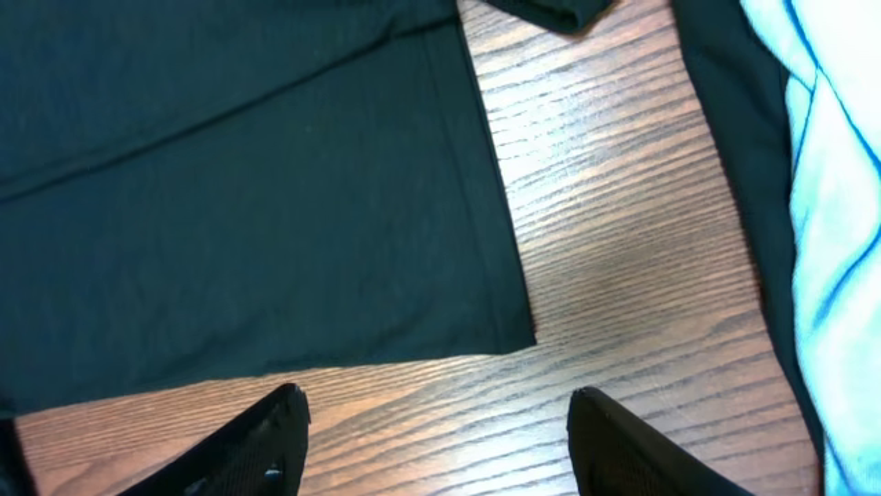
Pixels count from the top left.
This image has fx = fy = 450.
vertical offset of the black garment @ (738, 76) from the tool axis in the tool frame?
up 5.9 centimeters
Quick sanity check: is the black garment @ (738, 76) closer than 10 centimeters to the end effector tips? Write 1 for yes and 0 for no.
0
